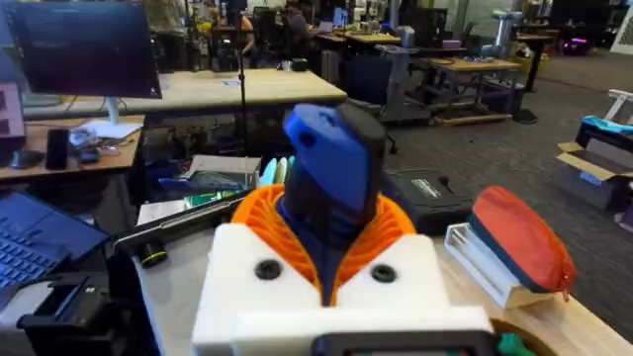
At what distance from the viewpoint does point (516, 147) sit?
3.981 m

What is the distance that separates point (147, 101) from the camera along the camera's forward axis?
208.9 centimetres

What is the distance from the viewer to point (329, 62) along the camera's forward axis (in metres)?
3.891

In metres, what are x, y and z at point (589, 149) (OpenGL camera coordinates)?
(2.230, 0.190, -2.990)

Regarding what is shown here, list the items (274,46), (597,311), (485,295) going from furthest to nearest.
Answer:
(274,46), (597,311), (485,295)

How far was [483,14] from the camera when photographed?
4.916 meters

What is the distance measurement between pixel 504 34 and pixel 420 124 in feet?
5.122

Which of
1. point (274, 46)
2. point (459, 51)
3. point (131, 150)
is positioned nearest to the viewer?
point (131, 150)

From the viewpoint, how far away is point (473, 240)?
0.727 m

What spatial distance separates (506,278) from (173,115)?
1.974 m

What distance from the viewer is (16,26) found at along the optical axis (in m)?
1.437

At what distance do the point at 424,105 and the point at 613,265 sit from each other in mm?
3006

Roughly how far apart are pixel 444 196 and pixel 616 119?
318.7 centimetres

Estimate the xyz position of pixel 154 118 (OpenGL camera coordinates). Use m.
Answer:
(-0.951, 0.313, -2.072)

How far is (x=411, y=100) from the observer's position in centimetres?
494.1

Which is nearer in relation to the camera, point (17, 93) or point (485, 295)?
point (485, 295)

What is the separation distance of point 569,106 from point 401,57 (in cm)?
330.6

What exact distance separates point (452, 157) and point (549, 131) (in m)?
1.769

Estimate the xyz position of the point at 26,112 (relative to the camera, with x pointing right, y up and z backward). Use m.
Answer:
(-1.500, 0.308, -1.837)

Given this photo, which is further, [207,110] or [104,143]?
[207,110]

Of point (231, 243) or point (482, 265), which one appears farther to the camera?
point (482, 265)

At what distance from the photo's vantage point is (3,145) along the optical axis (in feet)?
4.606

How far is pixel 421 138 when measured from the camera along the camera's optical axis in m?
4.144
